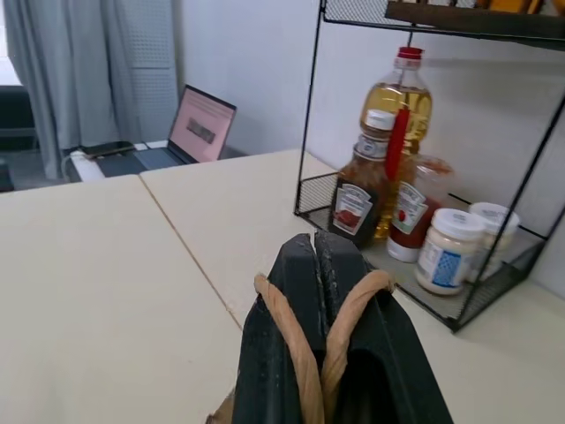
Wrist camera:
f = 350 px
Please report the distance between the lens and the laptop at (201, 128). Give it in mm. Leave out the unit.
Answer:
1154
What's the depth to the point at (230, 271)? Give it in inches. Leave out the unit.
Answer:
18.6
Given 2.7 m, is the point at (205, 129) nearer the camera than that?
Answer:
Yes
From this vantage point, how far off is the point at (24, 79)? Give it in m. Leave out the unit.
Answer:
1.271
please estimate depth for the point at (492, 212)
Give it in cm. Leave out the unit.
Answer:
45.4
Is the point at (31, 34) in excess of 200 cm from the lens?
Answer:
No
